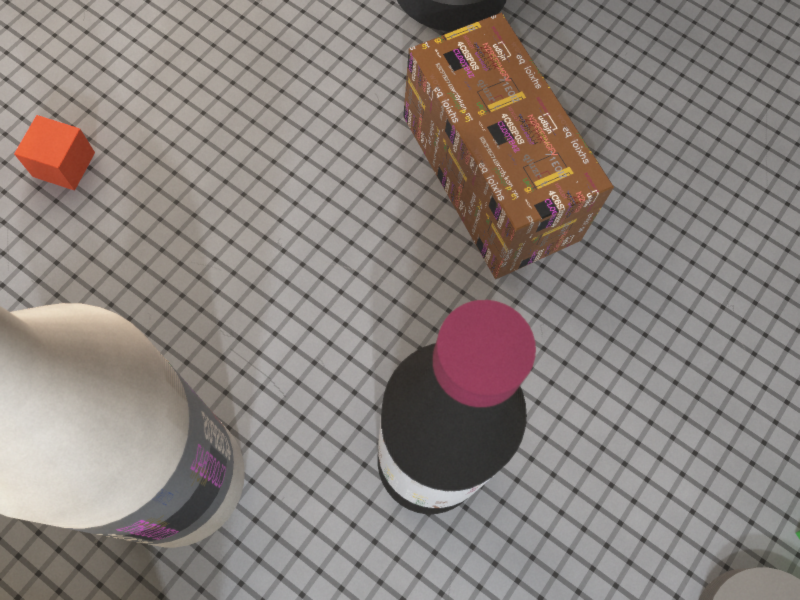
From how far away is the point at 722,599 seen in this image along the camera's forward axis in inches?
16.49

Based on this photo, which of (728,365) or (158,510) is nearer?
(158,510)

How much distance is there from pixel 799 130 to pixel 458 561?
1.216 feet

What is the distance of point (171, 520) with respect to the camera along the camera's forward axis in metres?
0.35

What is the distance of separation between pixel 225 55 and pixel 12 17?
0.15 m

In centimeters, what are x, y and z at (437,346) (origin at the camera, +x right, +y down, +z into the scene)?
(1.1, 1.4, 23.9)

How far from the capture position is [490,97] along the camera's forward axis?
45.5cm

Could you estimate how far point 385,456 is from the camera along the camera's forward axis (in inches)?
14.26

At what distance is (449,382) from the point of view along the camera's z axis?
0.24m

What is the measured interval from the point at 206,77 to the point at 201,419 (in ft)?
0.95

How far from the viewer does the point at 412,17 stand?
0.56 meters

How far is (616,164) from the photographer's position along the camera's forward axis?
528 mm

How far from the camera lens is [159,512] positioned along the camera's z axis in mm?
322

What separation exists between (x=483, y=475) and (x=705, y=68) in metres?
0.38

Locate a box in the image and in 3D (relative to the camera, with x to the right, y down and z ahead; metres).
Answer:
[502,145], at (0.058, -0.087, 0.444)

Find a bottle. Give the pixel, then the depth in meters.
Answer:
(456, 408), 0.260 meters

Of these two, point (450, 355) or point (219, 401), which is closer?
point (450, 355)

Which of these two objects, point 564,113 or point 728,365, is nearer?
point 564,113

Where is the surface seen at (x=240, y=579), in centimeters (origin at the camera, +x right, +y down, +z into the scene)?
(-8.7, 15.2, 43.0)
